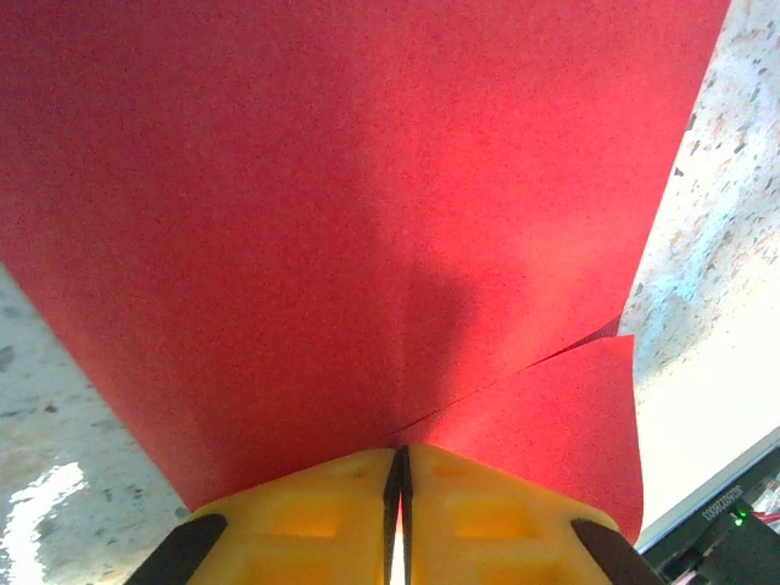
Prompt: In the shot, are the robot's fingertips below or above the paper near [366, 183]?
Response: Below.

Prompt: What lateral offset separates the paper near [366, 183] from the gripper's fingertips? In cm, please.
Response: Left by 0.4 cm.

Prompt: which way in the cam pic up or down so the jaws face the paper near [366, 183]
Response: Up.

